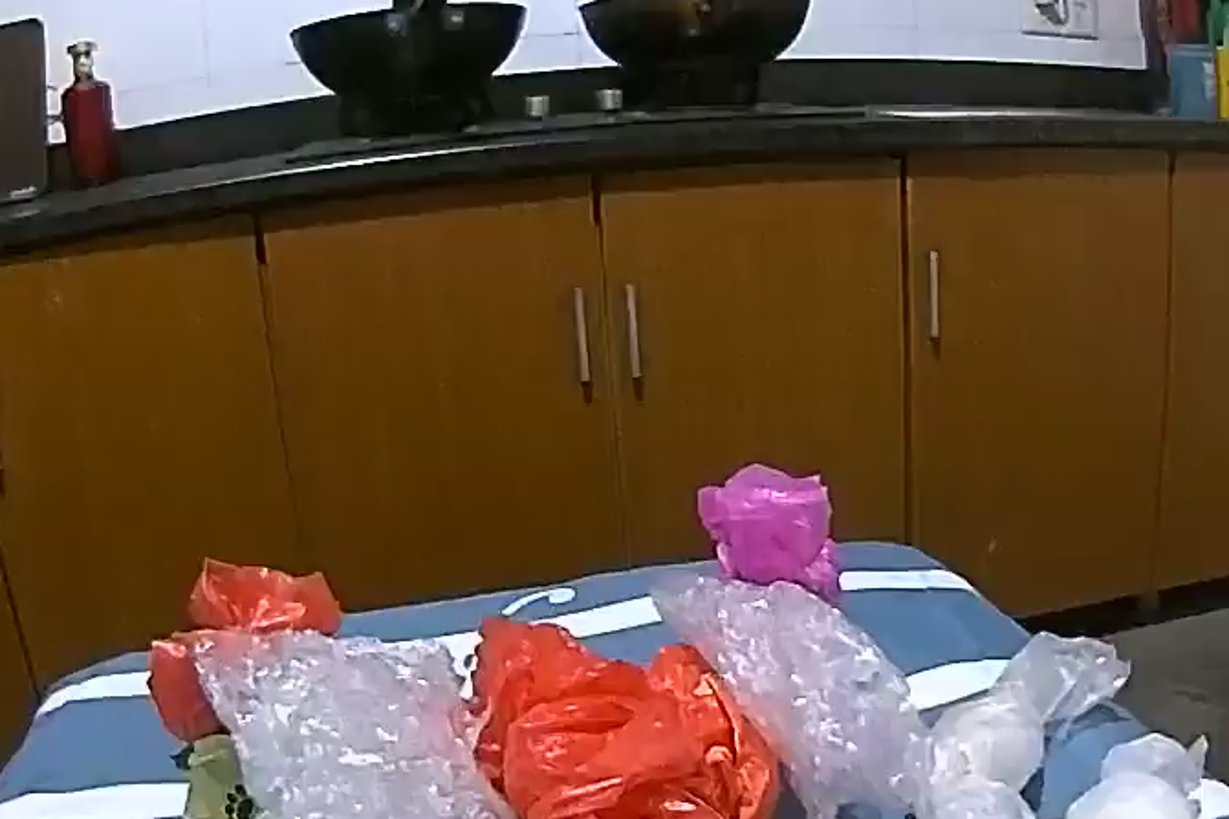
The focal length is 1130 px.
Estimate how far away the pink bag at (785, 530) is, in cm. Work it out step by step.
Real span ≈ 6.3 cm
Edges: (696, 507), (835, 544)
Apparent span = sqrt((835 - 696)^2 + (544 - 507)^2) = 144 px
Distance from the camera = focal length * real span / apparent span = 1130 * 6.3 / 144 = 49.4 cm
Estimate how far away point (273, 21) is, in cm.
153.2
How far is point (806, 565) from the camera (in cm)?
51.1
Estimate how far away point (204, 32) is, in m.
1.51
